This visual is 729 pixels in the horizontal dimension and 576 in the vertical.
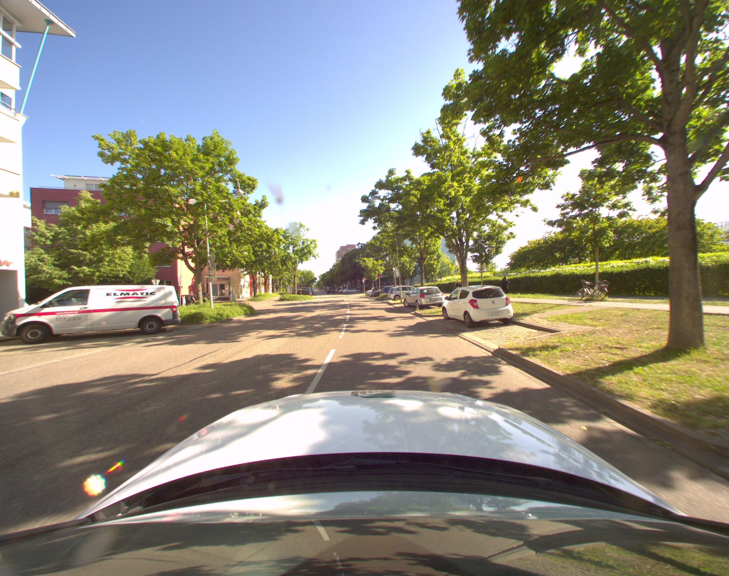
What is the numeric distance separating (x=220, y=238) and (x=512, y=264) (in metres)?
42.6

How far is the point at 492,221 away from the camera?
16595mm

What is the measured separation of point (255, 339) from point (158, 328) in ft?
17.4

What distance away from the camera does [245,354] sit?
22.1 ft

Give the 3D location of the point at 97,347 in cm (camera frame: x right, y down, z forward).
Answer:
(-849, 188, 850)

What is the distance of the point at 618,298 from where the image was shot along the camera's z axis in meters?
12.8

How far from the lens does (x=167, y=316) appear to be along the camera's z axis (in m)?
11.2

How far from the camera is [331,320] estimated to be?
1322cm

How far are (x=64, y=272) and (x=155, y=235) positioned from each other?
432 inches

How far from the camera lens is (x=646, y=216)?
28.6m

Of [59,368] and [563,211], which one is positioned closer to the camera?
[59,368]

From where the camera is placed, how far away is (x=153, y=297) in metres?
11.0

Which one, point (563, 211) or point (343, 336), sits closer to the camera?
point (343, 336)

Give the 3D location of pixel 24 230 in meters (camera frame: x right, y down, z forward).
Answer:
(-21.68, -3.48, 17.15)

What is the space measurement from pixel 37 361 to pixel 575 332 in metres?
13.9

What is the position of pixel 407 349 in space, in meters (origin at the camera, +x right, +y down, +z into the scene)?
(0.95, 1.55, 6.84)

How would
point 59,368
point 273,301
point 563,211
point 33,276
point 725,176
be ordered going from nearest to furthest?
point 725,176 → point 59,368 → point 563,211 → point 33,276 → point 273,301

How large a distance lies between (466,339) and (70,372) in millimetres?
9467

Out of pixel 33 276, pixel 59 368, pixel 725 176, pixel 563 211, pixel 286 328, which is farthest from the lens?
pixel 33 276

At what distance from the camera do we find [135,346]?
864 cm

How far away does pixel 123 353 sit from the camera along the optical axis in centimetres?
751

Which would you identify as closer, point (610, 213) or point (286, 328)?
point (286, 328)

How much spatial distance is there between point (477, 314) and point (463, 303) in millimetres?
803
